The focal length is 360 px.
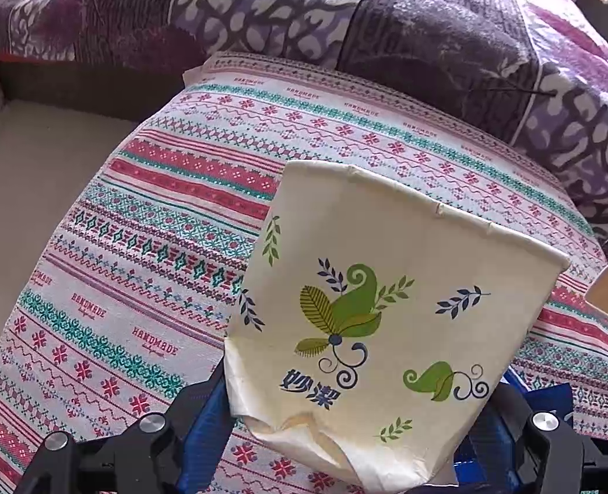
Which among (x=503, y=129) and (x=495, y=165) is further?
(x=503, y=129)

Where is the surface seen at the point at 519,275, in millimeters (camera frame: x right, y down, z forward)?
(52, 7, 76)

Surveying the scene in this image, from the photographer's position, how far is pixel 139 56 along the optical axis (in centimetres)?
52.3

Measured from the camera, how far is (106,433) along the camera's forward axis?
21.3 centimetres

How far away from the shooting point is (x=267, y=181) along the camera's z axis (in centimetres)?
32.5

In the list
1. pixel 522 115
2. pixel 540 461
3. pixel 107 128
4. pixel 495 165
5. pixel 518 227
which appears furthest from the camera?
pixel 107 128

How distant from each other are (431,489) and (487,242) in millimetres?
184

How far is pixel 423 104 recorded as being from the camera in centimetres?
41.1

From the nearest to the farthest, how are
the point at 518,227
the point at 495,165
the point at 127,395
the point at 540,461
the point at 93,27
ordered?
the point at 540,461 < the point at 127,395 < the point at 518,227 < the point at 495,165 < the point at 93,27

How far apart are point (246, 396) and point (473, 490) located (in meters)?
0.19

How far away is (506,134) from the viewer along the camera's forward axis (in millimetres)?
416

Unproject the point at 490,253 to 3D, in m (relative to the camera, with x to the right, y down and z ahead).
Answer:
(0.045, 0.001, 0.079)

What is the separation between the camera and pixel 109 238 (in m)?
0.29

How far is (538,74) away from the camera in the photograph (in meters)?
0.36

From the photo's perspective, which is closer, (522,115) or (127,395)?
(127,395)

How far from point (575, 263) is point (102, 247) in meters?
0.47

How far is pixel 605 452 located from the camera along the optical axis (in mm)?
53

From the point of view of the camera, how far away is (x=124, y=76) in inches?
22.93

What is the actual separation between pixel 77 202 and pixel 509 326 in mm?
370

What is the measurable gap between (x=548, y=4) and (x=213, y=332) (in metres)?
0.95

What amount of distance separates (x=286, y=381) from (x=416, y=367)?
3.5 cm

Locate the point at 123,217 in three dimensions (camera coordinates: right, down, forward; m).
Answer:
(-0.169, -0.029, 0.305)

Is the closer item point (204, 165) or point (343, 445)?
point (343, 445)
